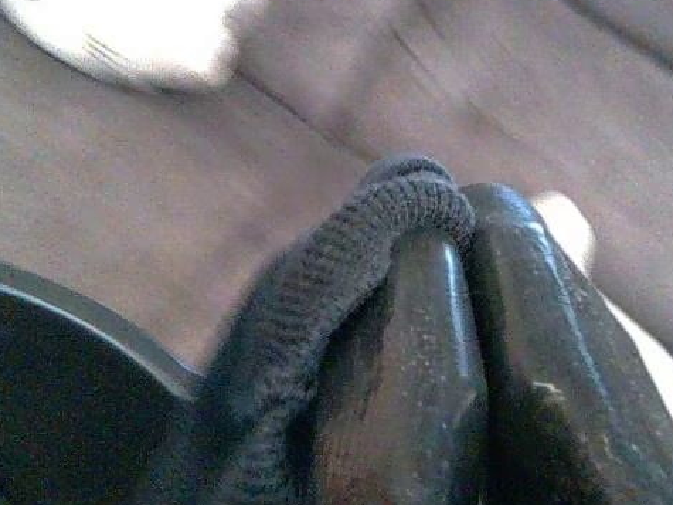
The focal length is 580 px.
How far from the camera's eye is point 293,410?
0.210 feet

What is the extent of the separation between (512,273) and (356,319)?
0.063 feet

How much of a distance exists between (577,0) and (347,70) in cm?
28.5

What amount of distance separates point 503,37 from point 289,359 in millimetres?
705

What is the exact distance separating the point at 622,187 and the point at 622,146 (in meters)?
0.05

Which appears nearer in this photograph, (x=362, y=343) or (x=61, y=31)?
(x=362, y=343)

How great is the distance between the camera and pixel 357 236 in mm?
67

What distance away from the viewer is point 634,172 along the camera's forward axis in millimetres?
679

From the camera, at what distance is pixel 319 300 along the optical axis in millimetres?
64

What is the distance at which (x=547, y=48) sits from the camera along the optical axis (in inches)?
26.37

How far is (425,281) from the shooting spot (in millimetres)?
64

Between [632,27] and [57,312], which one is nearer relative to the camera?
[57,312]

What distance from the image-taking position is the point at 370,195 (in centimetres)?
7.1

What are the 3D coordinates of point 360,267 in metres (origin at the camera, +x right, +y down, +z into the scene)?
(0.003, 0.002, 0.065)

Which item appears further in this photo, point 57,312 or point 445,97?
point 445,97

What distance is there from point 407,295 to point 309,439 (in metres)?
0.02

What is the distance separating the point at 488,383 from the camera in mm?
61

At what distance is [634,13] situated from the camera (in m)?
0.62

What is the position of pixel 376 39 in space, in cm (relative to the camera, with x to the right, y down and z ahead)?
(5.1, -27.0, 71.2)

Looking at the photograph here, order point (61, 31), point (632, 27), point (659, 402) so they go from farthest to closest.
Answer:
point (632, 27) > point (61, 31) > point (659, 402)

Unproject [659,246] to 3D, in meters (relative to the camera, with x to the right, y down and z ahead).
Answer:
(0.403, -0.008, 0.699)

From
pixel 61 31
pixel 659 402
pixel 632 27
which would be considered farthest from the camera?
pixel 632 27

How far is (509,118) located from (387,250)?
0.69 metres
